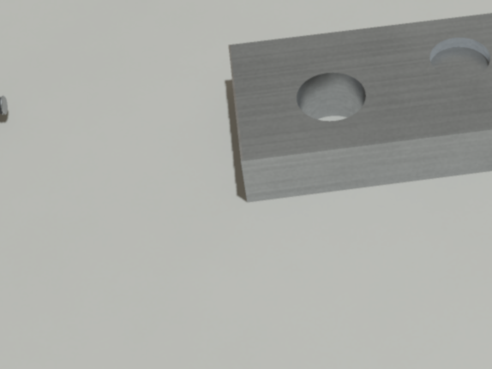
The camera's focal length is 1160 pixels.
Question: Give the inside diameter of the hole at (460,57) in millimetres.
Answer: 15mm

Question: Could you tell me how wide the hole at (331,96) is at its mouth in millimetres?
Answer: 17mm

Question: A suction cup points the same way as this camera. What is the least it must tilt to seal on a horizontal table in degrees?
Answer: 42°

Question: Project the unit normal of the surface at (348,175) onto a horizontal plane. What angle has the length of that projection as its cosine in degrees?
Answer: 0°

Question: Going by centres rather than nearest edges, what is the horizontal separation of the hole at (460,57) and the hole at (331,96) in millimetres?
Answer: 34mm

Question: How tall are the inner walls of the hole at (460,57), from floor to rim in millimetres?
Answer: 3mm

